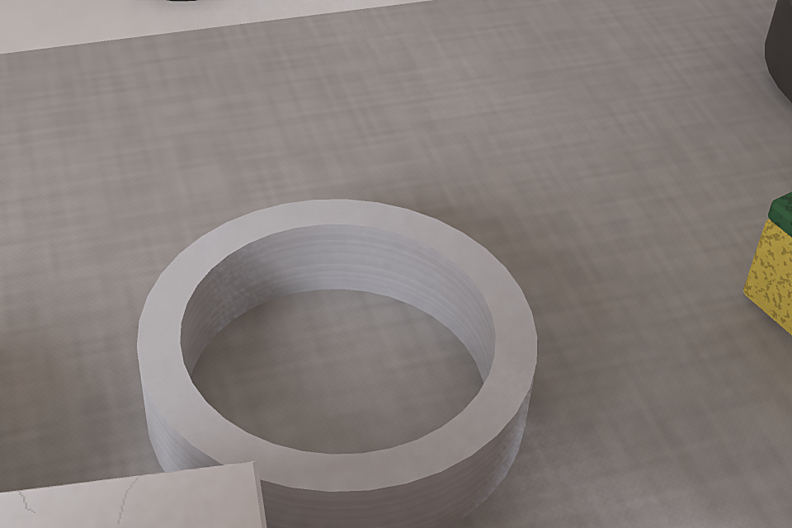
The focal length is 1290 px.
Is point x=781, y=62 or point x=262, y=527 the nearer one?
[A] point x=781, y=62 [B] point x=262, y=527
B
Determine whether point x=688, y=285 is positioned at a distance of less than 74 cm from the camera.
[A] No [B] Yes
B
Which is at a greater distance from the camera, point x=164, y=212 or point x=261, y=410?
[A] point x=261, y=410 [B] point x=164, y=212
B
Need depth of point x=36, y=403 from the camera.
[A] 15 cm [B] 32 cm
B
how far is point x=781, y=62 from point x=195, y=365 in real life
[A] 22 cm [B] 10 cm [C] 5 cm
A
Depth estimate for point x=195, y=365, please.
[A] 18 cm [B] 60 cm [C] 33 cm
C
Can you estimate how far point x=36, y=403 is from point x=261, y=410?
[A] 9 cm [B] 6 cm
B
Compute the norm of the vector from point x=262, y=527 to point x=164, y=212.
[A] 16 cm [B] 32 cm [C] 66 cm [D] 8 cm
A
